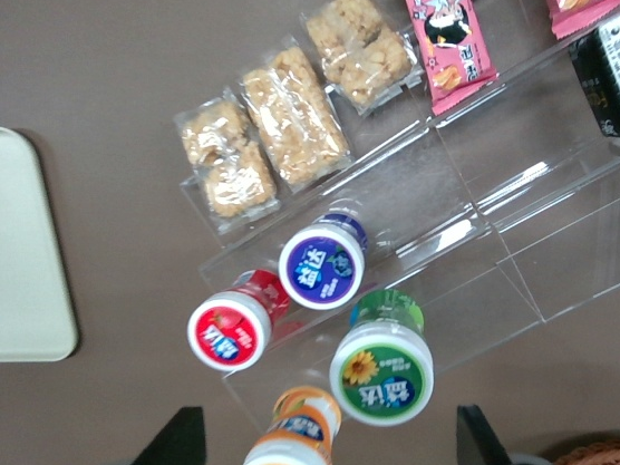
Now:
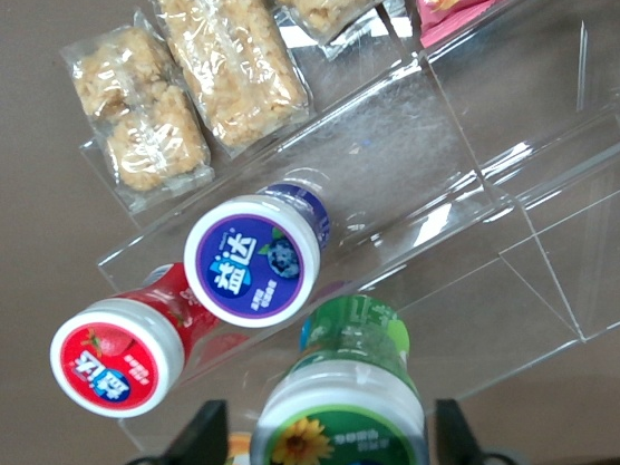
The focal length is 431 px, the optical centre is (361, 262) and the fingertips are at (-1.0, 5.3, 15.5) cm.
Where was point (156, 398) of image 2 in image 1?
[255, 357]
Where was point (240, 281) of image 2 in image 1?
[314, 279]
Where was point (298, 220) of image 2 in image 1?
[350, 239]
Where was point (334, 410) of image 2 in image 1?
[379, 346]
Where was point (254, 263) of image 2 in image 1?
[324, 267]
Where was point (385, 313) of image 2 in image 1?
[407, 301]
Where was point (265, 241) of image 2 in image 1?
[331, 253]
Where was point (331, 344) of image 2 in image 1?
[373, 316]
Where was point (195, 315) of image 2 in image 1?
[276, 305]
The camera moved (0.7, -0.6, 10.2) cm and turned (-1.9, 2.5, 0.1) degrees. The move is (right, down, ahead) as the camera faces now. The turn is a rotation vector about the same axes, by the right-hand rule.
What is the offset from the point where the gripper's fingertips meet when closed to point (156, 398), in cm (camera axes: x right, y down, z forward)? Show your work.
In image 1: (255, 357)
Lens distortion: small
With the camera's turn undone = (255, 357) rotated by (1.9, -2.5, -0.1) degrees = (236, 343)
Parallax in x = 236 - 156 = 80 px
Pixels from centre = 236 - 361 = -125 px
Depth = (focal length * move right - pixels from centre * move ahead) / parallax = (431 * 0.7 - (-125) * 10.2) / 80 = (301.7 - (-1275)) / 80 = 1576.7 / 80 = 19.7 cm
Right of the camera = (x - centre x) * depth / focal length = (156 - 361) * 19.7 / 431 = -9.4 cm
Down from the camera = (y - centre y) * depth / focal length = (398 - 262) * 19.7 / 431 = 6.2 cm
From the fingertips = (right, down, depth) - fingertips = (-9.4, 6.2, 19.7) - (-1.0, 5.3, 15.5) = (-8.4, 0.9, 4.2) cm
Would the fingertips close on that exact spot? no
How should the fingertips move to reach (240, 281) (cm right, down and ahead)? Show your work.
In image 1: (314, 279)
Lens distortion: small
With the camera's turn undone = (314, 279) rotated by (1.9, -2.5, -0.1) degrees = (295, 265)
Parallax in x = 295 - 240 = 55 px
Pixels from centre = 295 - 361 = -66 px
Depth = (focal length * move right - pixels from centre * move ahead) / parallax = (431 * 0.7 - (-66) * 10.2) / 55 = (301.7 - (-673.2)) / 55 = 974.9 / 55 = 17.7 cm
Right of the camera = (x - centre x) * depth / focal length = (240 - 361) * 17.7 / 431 = -5.0 cm
Down from the camera = (y - centre y) * depth / focal length = (281 - 262) * 17.7 / 431 = 0.8 cm
From the fingertips = (right, down, depth) - fingertips = (-5.0, 0.8, 17.7) - (-1.0, 5.3, 15.5) = (-4.0, -4.5, 2.2) cm
Would the fingertips close on that exact spot? no
